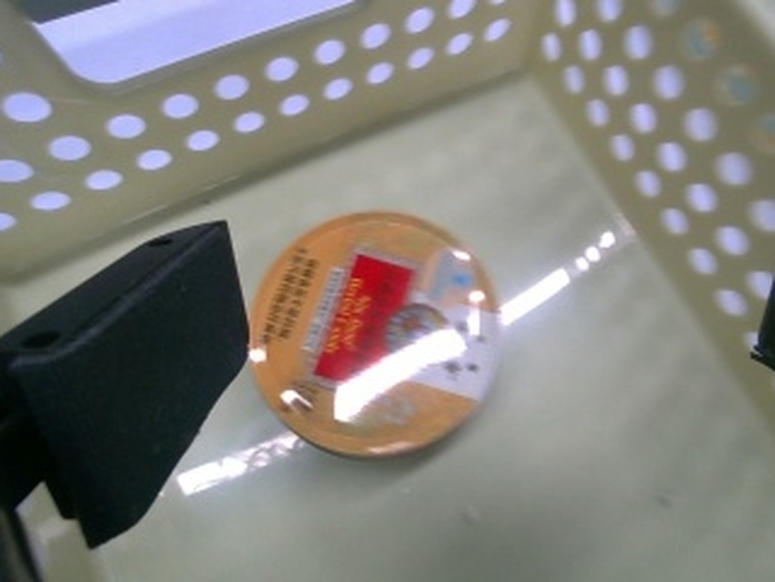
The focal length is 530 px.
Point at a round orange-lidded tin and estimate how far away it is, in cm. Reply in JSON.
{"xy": [376, 318], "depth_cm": 14.4}
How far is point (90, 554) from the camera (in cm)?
13.9
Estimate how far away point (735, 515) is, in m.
0.160
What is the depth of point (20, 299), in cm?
15.9
